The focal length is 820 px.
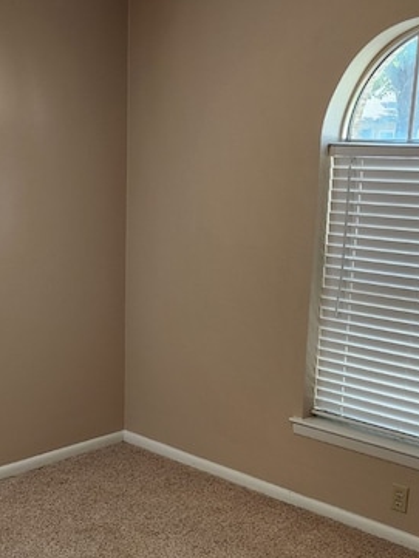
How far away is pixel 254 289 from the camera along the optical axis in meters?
3.89

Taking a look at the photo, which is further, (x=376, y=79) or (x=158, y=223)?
(x=158, y=223)

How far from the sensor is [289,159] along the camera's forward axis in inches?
146

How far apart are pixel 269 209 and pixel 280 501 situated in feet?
4.47

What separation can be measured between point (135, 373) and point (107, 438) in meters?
0.40

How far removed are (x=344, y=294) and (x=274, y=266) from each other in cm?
34

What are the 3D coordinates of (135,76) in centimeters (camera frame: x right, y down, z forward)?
(-39, -101, 427)

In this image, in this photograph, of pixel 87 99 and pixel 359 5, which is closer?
pixel 359 5

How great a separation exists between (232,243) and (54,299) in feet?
3.07

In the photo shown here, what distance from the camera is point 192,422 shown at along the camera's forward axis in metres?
4.23

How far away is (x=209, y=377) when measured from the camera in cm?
412

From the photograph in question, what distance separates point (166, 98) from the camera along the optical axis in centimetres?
414

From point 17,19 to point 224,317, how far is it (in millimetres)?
1674

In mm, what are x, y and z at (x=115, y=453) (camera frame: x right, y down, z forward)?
(-514, 959, 4377)

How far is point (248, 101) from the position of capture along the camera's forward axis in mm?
3817

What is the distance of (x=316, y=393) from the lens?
3793mm

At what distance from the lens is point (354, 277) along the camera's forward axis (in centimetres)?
362

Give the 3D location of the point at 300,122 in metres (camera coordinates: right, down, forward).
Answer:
(0.37, -0.64, 3.65)

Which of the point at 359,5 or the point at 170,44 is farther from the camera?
the point at 170,44

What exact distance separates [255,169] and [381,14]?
2.63 feet

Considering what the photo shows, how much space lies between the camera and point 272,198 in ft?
12.4
